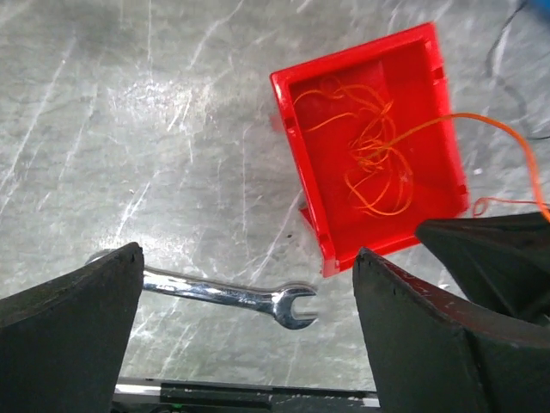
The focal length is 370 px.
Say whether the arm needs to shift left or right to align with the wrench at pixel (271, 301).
right
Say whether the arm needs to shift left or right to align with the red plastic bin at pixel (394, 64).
right
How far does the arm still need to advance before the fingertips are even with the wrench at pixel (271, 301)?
roughly 8.0 cm
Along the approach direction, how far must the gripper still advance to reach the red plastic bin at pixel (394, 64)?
roughly 20.5 cm
